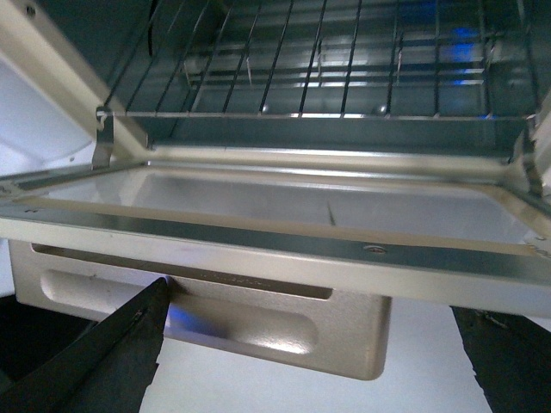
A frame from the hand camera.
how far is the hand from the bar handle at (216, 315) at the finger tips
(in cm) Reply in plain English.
I'd put it at 2.6 cm.
